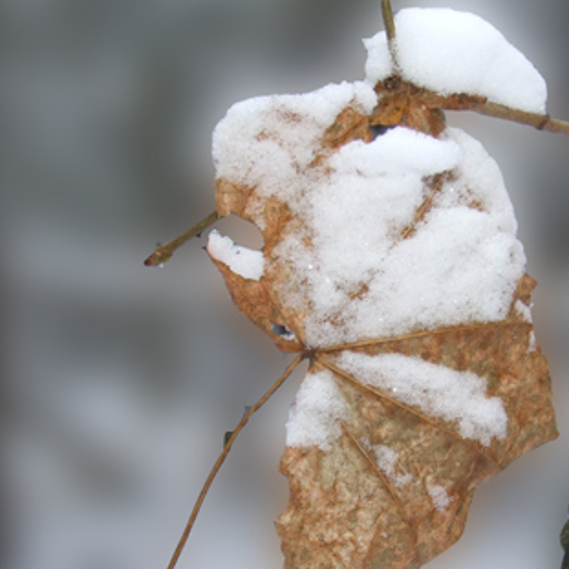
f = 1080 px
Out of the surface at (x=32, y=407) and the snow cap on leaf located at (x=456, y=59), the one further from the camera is the surface at (x=32, y=407).
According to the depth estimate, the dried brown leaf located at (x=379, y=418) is 18.3 cm from the camera.
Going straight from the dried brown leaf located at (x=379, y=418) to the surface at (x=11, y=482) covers 9.2 cm.
